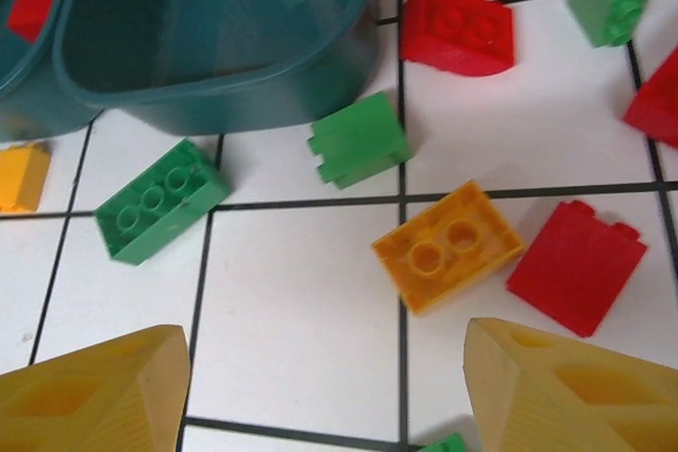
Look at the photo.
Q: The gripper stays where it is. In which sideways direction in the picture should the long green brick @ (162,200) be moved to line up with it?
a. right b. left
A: a.
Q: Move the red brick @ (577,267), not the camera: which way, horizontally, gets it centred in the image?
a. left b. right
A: a.
